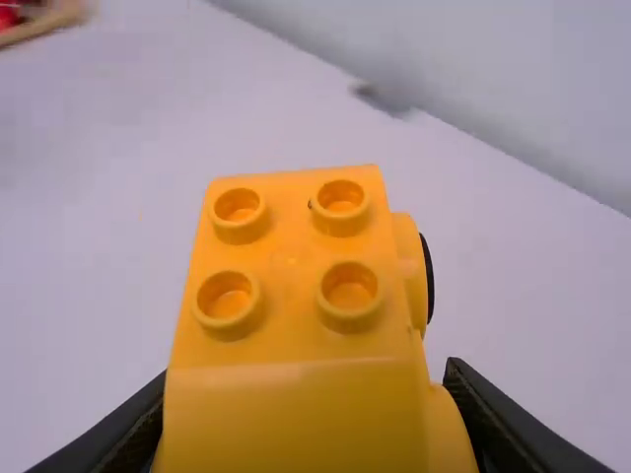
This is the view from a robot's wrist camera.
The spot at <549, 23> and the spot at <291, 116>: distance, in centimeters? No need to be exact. Estimated: 23 cm.
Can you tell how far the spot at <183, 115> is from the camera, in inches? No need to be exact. Roughly 15 in.
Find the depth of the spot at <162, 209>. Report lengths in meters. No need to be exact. The depth is 0.31 m.
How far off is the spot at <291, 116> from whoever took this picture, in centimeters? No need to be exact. 38 cm, roughly.
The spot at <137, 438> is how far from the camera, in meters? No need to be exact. Approximately 0.06 m.
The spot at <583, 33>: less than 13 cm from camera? no
